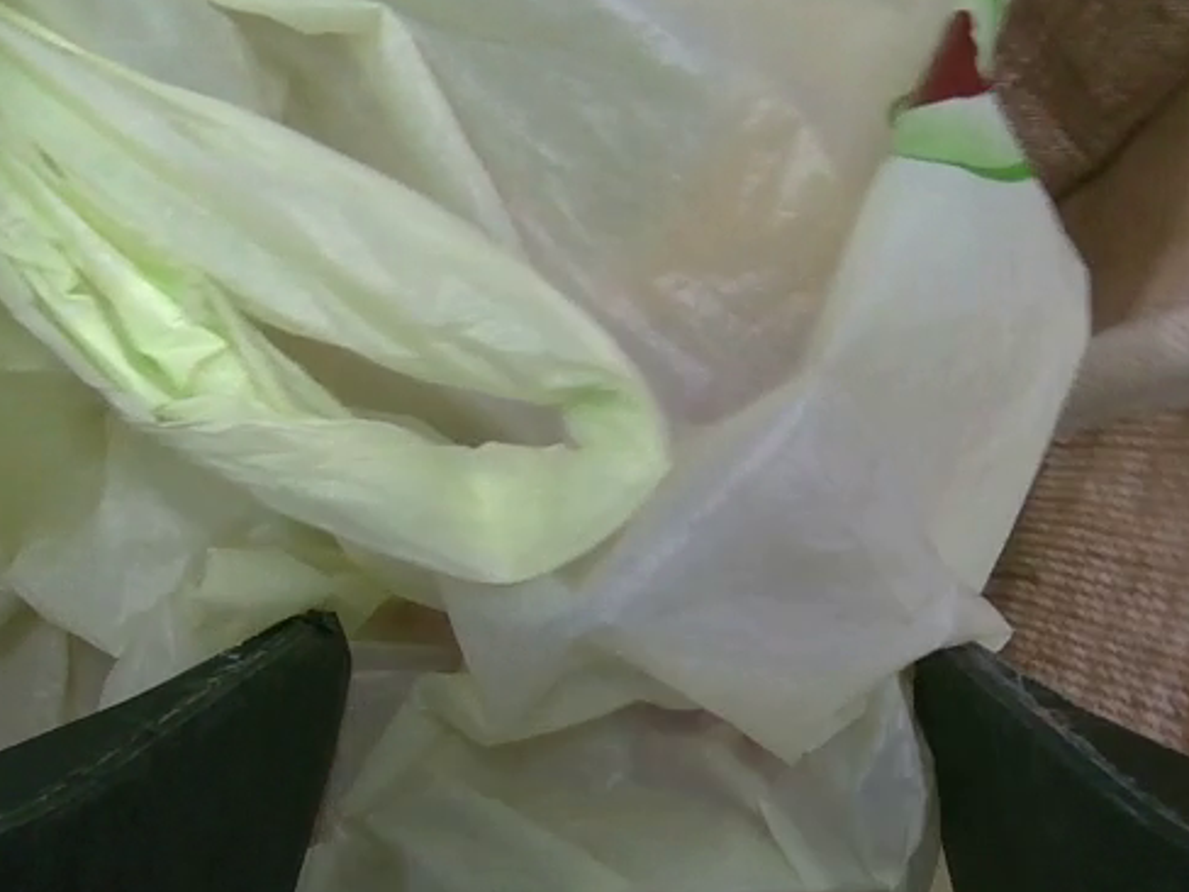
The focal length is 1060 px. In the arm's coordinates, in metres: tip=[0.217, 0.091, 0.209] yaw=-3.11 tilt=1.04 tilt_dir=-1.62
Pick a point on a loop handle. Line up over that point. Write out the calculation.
Loop handle: at (459, 498)
Where the gripper would land: (623, 646)
Gap right in the picture: about -0.022 m
Gap up in the picture: about 0.015 m
Picture right, in the arm's axes = (cos(yaw), sin(yaw)) = (cos(-3.11), sin(-3.11)) = (-1.000, -0.032)
Picture up, in the arm's axes = (-sin(yaw), cos(yaw)) = (0.032, -1.000)
Move = gap right * picture right + gap up * picture up = -0.022 * (-1.000, -0.032) + 0.015 * (0.032, -1.000) = (0.022, -0.014) m
Target = tip + move = (0.217, 0.091) + (0.022, -0.014) = (0.239, 0.077) m
Distance to move = sqrt(0.022^2 + (-0.014)^2) = 0.026 m
Lined up before the move (within 0.02 m)? 0.026 >= 0.02, so no
